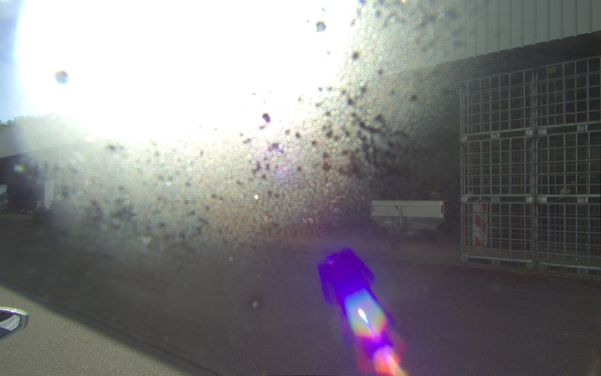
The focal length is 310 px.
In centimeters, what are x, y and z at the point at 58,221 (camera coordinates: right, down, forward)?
(-1136, 124, 1441)

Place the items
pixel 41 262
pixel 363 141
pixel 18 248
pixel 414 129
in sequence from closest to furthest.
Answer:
pixel 41 262 < pixel 18 248 < pixel 414 129 < pixel 363 141

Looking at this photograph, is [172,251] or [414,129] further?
[414,129]

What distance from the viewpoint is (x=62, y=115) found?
15.9 m

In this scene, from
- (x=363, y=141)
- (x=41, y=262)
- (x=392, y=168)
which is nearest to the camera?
(x=41, y=262)

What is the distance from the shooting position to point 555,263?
17.5ft

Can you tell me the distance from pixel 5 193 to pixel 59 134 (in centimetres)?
1366

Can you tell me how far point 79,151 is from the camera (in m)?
26.9

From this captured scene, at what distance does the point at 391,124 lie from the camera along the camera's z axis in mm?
13534

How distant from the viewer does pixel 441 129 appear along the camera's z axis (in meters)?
16.0

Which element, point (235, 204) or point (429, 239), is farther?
point (235, 204)

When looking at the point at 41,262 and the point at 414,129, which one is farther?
the point at 414,129

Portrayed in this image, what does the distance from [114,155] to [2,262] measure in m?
23.9

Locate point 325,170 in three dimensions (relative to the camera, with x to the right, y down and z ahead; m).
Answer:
(1.14, -1.05, 14.52)

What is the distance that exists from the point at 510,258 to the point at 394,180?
1436 centimetres

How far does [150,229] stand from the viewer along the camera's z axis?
12.0 m

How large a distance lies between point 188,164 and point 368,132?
20577mm

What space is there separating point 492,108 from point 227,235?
822 centimetres

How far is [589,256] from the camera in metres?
5.91

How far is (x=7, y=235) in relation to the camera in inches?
439

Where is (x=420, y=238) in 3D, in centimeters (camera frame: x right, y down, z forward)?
(366, 131, 939)

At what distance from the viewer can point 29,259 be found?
7.13 m

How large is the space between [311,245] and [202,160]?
74.2 ft
